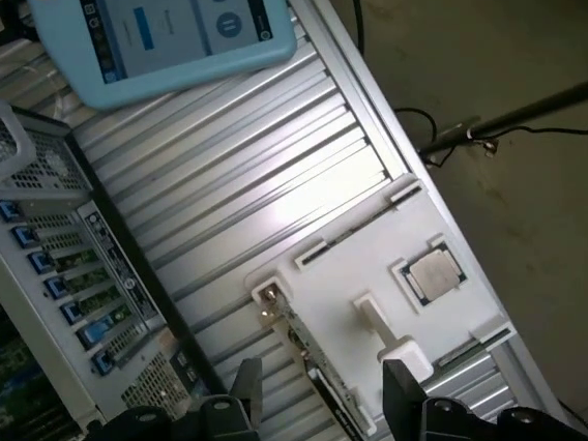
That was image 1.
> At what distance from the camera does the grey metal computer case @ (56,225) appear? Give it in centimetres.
about 35.7 cm
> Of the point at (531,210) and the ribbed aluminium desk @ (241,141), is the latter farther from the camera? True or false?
false
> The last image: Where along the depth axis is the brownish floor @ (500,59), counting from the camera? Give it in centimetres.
about 126.8 cm
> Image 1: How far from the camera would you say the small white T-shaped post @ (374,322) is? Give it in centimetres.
about 34.6 cm
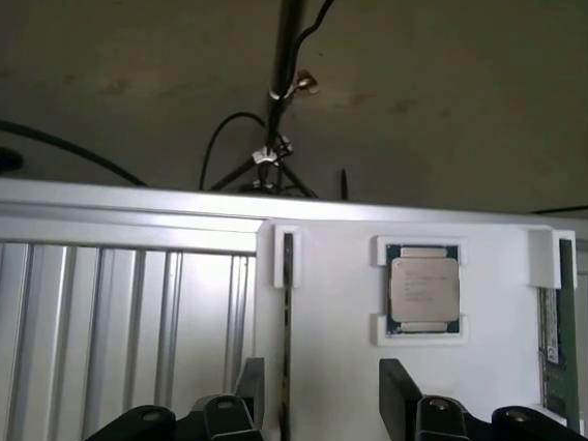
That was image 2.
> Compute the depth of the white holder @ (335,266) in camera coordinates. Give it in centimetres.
about 24.6 cm
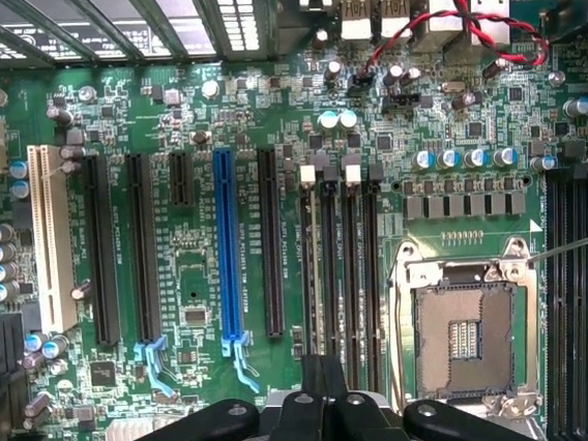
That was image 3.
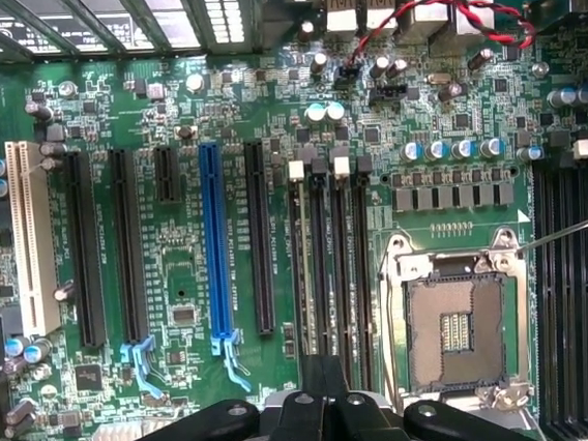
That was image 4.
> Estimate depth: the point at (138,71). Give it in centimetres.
about 19.0 cm
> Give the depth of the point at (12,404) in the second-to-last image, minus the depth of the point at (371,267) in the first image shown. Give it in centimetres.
-22.2 cm
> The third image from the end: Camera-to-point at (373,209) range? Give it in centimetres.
about 25.9 cm
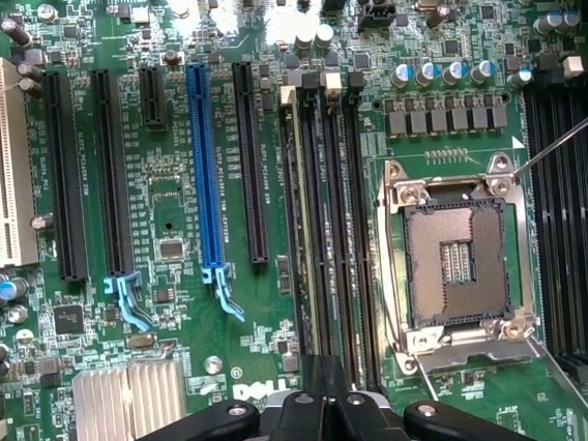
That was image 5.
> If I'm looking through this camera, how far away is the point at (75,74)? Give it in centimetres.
about 18.2 cm
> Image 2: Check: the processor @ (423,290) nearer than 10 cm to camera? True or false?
false
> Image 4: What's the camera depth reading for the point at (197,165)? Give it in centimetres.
about 19.4 cm
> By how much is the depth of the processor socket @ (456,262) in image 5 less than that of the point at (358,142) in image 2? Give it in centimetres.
94.6 cm
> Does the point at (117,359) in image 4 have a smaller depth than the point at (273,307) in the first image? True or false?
true
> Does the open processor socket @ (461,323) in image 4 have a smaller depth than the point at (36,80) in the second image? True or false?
true
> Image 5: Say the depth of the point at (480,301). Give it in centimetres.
about 19.9 cm
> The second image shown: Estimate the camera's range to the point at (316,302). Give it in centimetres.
about 24.2 cm
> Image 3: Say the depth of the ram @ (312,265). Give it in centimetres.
about 20.2 cm
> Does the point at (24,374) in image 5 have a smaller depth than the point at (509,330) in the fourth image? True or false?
true
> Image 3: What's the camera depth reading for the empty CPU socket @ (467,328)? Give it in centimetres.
about 20.6 cm
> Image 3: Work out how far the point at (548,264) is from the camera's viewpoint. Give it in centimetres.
about 20.6 cm
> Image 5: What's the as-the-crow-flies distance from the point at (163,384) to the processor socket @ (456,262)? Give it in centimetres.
about 14.8 cm
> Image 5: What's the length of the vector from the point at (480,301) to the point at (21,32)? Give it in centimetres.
about 24.3 cm
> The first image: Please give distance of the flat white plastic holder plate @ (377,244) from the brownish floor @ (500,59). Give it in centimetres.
about 115.4 cm
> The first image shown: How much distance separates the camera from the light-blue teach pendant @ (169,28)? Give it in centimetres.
about 37.8 cm
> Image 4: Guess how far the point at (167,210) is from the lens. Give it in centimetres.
about 19.4 cm
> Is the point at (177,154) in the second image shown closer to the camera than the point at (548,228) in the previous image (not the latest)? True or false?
false
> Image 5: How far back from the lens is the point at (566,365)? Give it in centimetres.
about 19.5 cm
